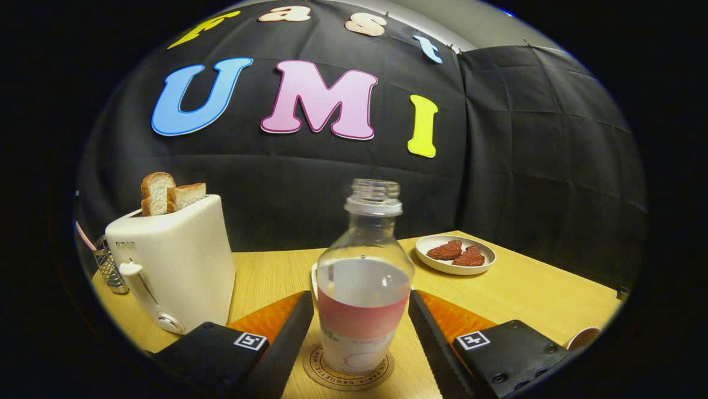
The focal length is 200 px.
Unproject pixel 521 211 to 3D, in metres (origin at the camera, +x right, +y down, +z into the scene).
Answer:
(0.779, 0.047, 0.676)

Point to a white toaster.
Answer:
[173,261]

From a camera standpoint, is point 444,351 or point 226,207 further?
point 226,207

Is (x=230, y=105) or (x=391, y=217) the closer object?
(x=391, y=217)

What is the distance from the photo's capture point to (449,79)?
793mm

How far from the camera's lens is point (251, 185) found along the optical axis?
453 mm

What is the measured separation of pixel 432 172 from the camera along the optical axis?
2.529 feet

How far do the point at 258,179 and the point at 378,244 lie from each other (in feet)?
1.465

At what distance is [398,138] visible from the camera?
660 millimetres

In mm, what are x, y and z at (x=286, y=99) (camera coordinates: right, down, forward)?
(-190, -319, 460)

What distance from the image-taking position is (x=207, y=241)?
18.2 cm

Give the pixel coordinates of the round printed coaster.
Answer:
(348, 381)

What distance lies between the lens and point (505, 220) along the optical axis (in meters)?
0.738

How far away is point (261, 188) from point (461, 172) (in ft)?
2.928

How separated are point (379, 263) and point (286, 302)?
0.256 feet

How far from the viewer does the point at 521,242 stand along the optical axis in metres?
0.656

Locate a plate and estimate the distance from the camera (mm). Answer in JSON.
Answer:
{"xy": [454, 254], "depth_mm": 397}

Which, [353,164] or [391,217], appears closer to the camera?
[391,217]

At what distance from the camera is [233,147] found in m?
0.416

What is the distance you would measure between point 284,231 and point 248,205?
4.98 inches
